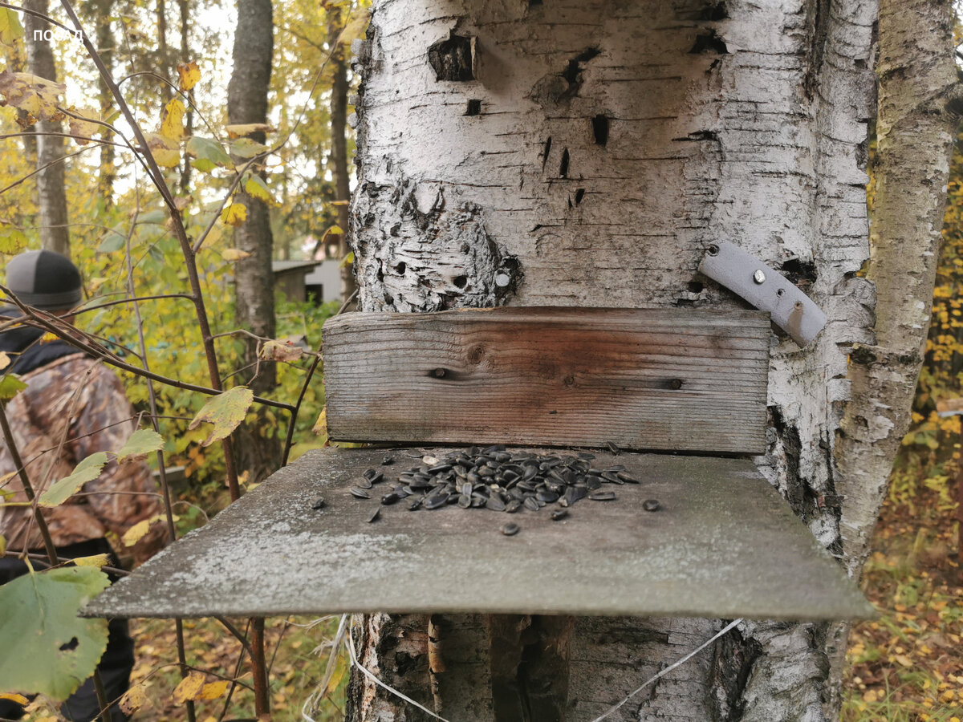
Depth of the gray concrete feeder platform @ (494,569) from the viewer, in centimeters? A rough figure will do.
27 cm
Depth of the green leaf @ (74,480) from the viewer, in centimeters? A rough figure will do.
36 cm
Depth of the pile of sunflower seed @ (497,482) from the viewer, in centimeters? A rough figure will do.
34 cm
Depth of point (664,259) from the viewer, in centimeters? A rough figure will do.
39 cm
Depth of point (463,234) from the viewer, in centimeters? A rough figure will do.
41 cm
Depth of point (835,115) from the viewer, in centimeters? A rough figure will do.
43 cm
